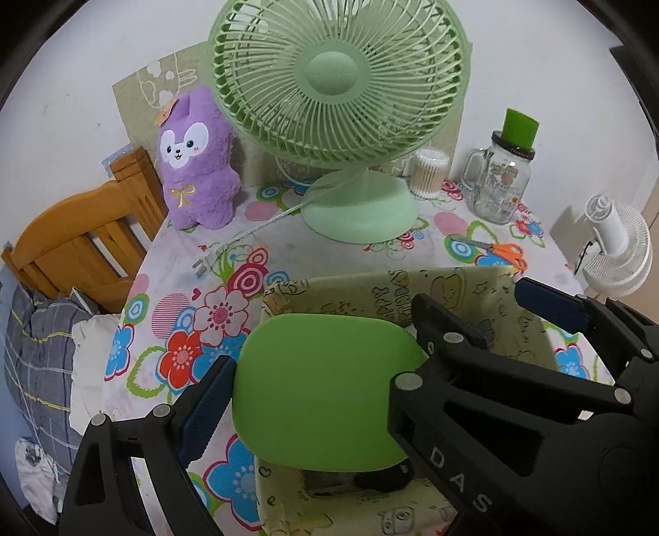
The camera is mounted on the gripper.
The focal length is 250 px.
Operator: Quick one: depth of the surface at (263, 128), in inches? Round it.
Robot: approx. 7 in
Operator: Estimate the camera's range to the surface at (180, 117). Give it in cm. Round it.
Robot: approx. 26 cm
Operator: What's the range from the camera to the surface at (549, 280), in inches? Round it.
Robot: approx. 11 in
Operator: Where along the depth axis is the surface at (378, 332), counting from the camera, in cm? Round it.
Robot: approx. 11 cm
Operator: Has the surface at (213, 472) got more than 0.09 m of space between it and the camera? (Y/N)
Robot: Y
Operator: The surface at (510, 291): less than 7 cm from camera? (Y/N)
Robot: N
